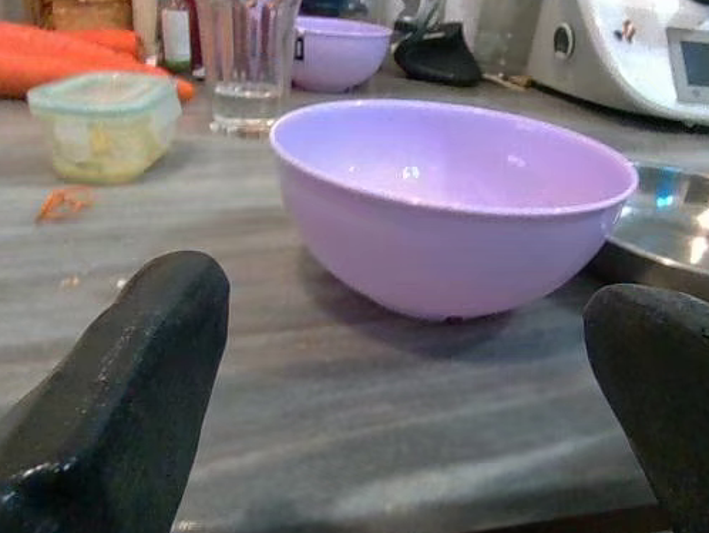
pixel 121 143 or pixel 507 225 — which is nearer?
pixel 507 225

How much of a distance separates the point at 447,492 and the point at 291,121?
0.517ft

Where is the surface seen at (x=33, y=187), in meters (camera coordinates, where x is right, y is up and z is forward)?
(-0.176, 0.043, 0.319)

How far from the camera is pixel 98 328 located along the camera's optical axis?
73mm

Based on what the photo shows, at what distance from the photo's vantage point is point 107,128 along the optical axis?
0.31 m

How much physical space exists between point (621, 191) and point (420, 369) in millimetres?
101

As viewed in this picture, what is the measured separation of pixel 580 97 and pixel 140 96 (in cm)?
49.9

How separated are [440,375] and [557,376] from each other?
42mm

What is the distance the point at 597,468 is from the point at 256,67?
35.4 centimetres

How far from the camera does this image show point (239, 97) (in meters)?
0.42

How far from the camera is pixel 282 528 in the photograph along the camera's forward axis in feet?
0.48

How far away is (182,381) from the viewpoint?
79 mm

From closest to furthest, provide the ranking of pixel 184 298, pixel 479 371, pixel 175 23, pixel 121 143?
pixel 184 298 → pixel 479 371 → pixel 121 143 → pixel 175 23

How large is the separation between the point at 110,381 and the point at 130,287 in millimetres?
23

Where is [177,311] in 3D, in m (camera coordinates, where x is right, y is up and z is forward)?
(-0.024, -0.006, 0.079)

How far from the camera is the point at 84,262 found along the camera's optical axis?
249 mm

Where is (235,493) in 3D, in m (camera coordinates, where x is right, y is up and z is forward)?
(-0.031, -0.059, 0.150)

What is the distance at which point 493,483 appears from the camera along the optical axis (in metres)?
0.16

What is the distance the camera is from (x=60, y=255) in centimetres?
25.2

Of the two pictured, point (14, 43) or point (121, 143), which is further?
point (14, 43)

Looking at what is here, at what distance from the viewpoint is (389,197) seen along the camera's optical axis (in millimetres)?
174

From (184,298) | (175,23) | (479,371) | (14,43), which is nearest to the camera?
(184,298)

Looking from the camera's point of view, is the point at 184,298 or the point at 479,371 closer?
the point at 184,298
